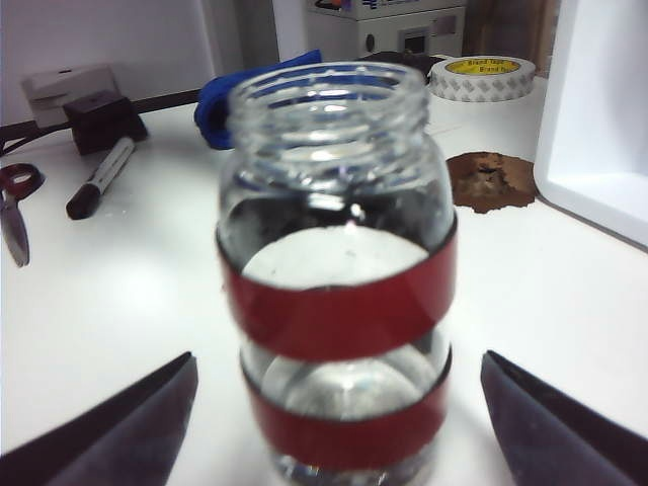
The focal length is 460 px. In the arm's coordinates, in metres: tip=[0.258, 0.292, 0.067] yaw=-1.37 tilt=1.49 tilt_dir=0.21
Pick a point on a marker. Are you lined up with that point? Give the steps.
Marker: at (82, 207)
Where the gripper would land if lowered straight down: below the picture
Offset right in the picture ~ -0.178 m
Offset up in the picture ~ 0.227 m
Picture right, in the arm's axes = (cos(yaw), sin(yaw)) = (cos(-1.37), sin(-1.37)) = (0.199, -0.980)
Picture up, in the arm's axes = (-sin(yaw), cos(yaw)) = (0.980, 0.199)
Move = offset right * picture right + offset up * picture up = -0.178 * (0.199, -0.980) + 0.227 * (0.980, 0.199) = (0.187, 0.220) m
Goal = tip + move = (0.258, 0.292) + (0.187, 0.220) = (0.445, 0.512) m
Distance to move = sqrt(0.187**2 + 0.220**2) = 0.289 m
Lined up (within 0.02 m)? 0.289 >= 0.02, so no
